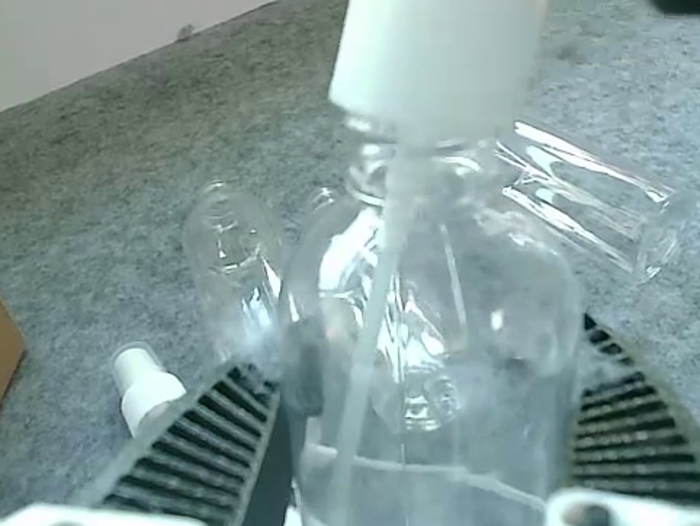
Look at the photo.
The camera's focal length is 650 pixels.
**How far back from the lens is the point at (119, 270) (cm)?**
About 30.1 cm from the camera.

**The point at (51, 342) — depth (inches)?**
10.8 in or so.

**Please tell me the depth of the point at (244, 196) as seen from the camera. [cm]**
Roughly 32.9 cm from the viewpoint.

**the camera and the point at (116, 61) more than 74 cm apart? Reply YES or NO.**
NO

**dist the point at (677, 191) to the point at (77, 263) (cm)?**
About 27.7 cm, straight-line.

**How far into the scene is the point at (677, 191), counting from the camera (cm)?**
29.6 cm.

